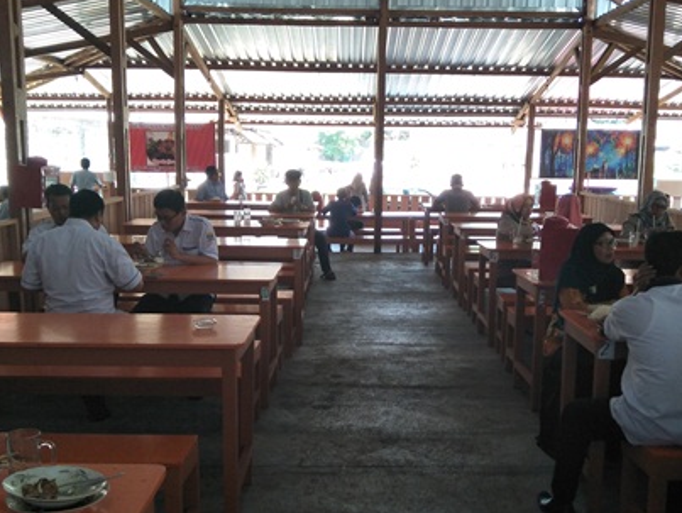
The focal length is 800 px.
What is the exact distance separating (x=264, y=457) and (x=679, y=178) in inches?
743

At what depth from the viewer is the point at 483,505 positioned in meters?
3.61

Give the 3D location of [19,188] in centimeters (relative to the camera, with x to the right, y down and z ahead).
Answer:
(-239, -50, 608)

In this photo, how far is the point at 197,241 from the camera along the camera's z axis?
5578mm

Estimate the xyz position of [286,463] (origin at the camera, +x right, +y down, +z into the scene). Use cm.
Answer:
(-28, 109, 414)

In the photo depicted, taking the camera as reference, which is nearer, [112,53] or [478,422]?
[478,422]

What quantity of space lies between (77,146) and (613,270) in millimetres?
21873

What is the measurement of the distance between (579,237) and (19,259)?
425 centimetres

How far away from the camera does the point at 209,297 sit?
5.38 metres

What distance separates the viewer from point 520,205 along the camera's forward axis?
741 centimetres

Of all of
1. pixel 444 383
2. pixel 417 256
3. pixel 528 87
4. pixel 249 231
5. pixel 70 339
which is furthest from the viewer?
pixel 528 87

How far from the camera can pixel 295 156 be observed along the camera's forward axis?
98.1 feet

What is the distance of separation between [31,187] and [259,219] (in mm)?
3761

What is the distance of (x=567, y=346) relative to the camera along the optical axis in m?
3.91

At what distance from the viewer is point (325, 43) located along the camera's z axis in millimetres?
13518

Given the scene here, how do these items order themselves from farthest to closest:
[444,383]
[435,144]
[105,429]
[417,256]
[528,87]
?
[435,144], [528,87], [417,256], [444,383], [105,429]

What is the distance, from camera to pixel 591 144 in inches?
613

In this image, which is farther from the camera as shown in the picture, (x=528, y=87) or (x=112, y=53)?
(x=528, y=87)

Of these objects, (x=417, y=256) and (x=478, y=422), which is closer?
(x=478, y=422)

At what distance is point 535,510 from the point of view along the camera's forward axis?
3559 mm

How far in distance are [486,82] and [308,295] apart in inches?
297

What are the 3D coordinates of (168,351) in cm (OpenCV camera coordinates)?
(-68, 37, 314)

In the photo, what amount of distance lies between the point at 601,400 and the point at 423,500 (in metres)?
0.96
